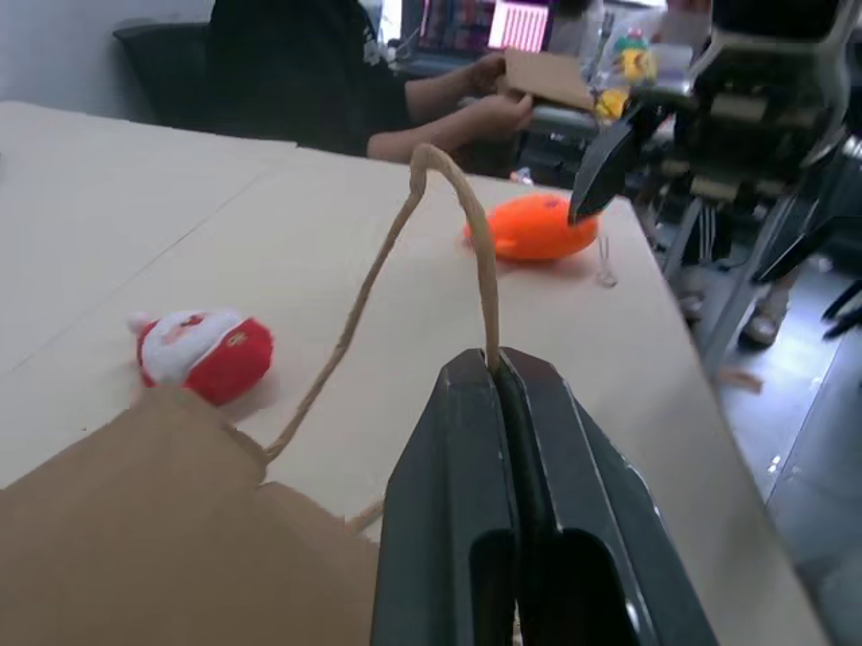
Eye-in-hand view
Suppose the orange toy @ [531, 229] and the red-and-white plush toy @ [213, 353] trade spots. Would the orange toy @ [531, 229] then be the one farther left in the image?
=> yes
If the image is given a quarter turn clockwise, would the orange toy @ [531, 229] end up above or below the red-and-white plush toy @ [213, 353]?
=> below
